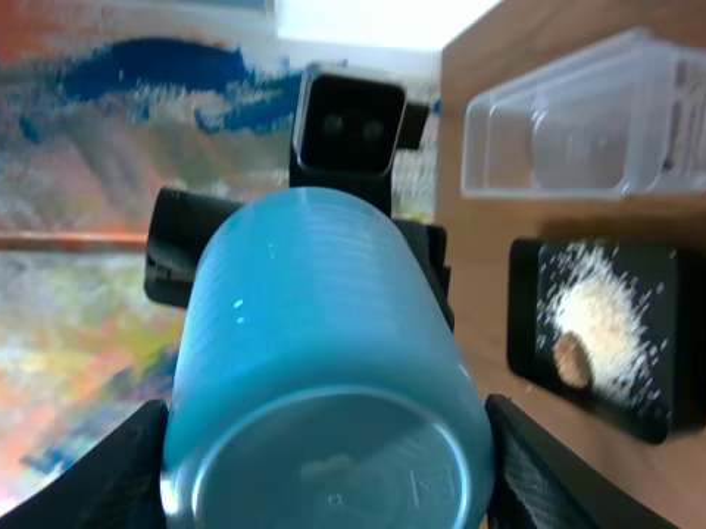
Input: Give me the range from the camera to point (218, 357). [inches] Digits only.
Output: 3.2
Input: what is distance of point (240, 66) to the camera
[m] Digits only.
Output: 0.946
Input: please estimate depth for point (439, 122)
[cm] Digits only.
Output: 102.3
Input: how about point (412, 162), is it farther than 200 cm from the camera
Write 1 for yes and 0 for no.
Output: 0
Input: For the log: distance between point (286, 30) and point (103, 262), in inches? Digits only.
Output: 23.1
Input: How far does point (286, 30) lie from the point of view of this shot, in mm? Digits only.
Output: 930
